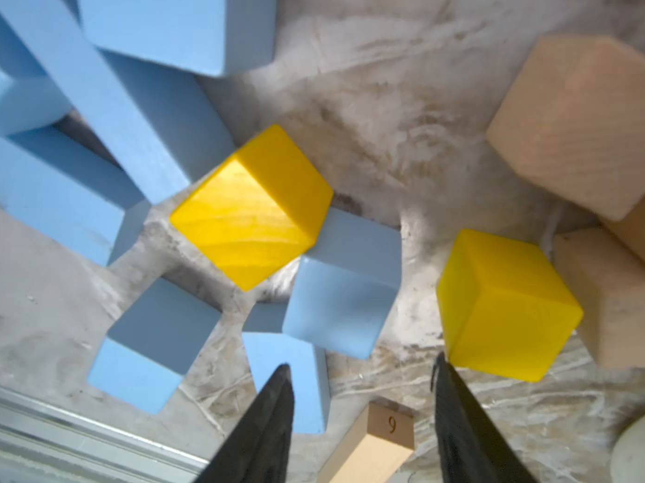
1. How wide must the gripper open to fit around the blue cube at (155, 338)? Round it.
3 cm.
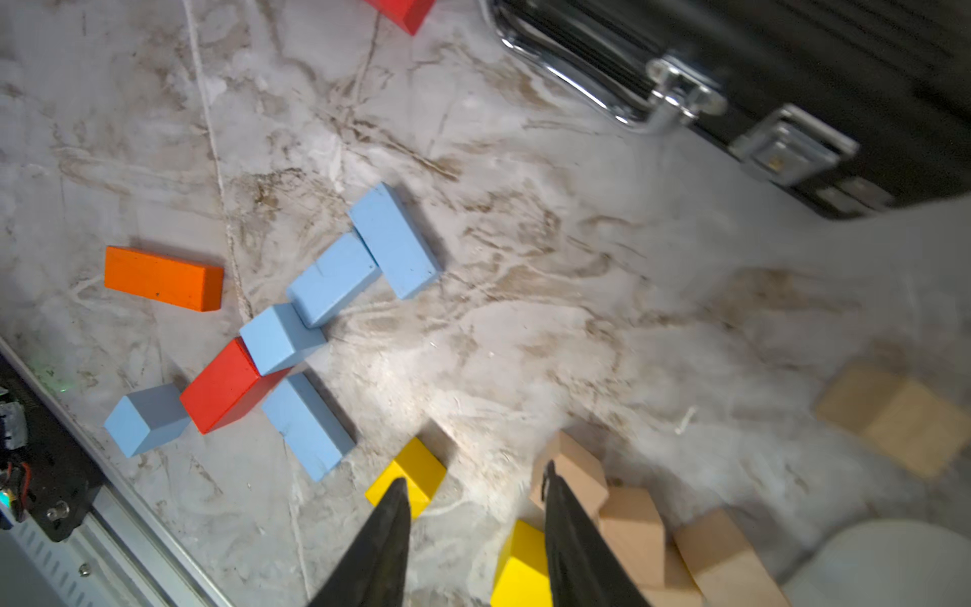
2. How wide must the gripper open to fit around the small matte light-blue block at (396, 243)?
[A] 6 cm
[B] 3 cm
B
